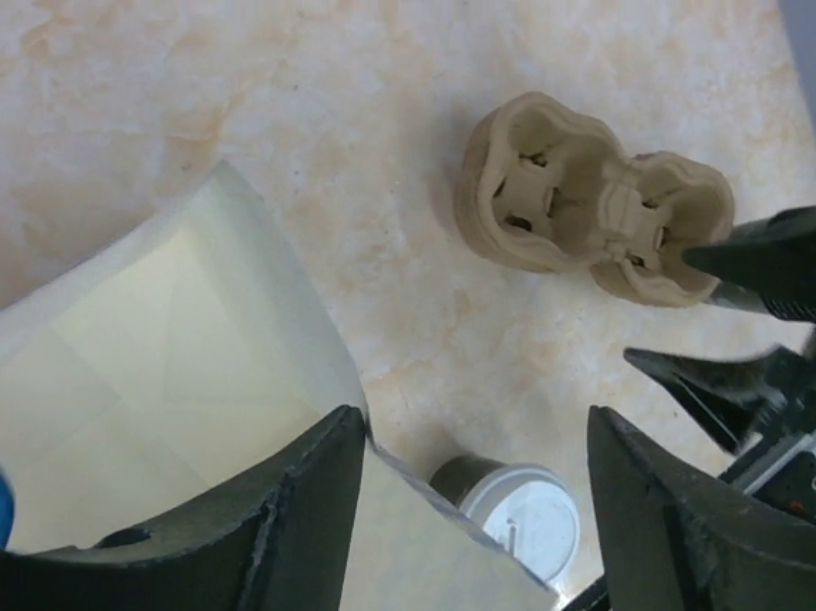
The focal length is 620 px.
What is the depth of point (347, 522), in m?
0.13
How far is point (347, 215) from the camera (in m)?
0.42
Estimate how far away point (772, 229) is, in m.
0.32
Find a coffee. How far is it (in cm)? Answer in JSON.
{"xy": [522, 515], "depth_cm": 38.1}
